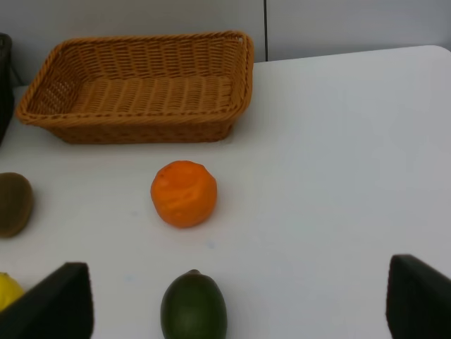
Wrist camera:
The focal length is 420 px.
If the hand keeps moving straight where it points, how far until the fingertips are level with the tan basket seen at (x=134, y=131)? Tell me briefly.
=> About 0.415 m.
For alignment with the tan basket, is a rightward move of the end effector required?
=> nope
